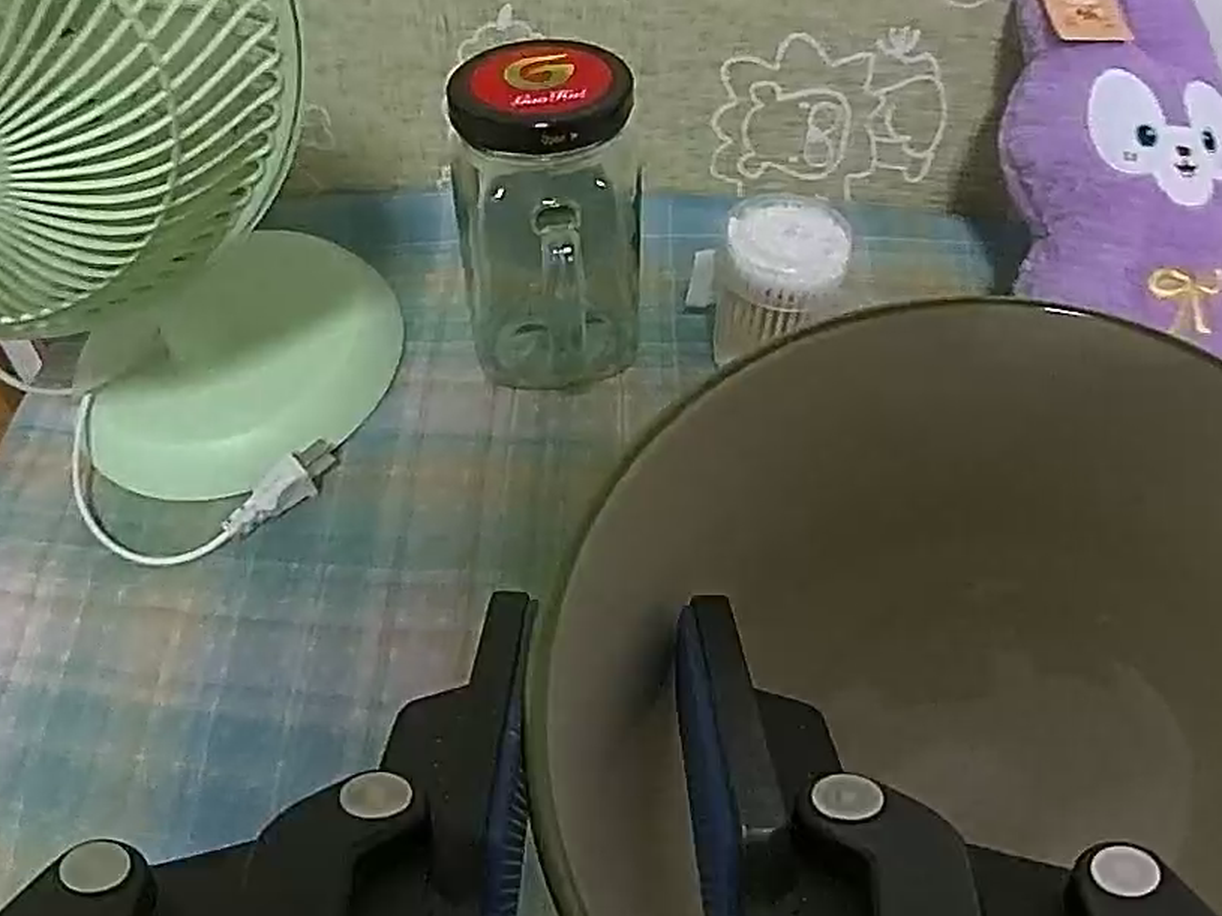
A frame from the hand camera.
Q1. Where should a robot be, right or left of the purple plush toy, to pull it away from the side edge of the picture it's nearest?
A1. left

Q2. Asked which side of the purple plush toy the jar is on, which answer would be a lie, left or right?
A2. right

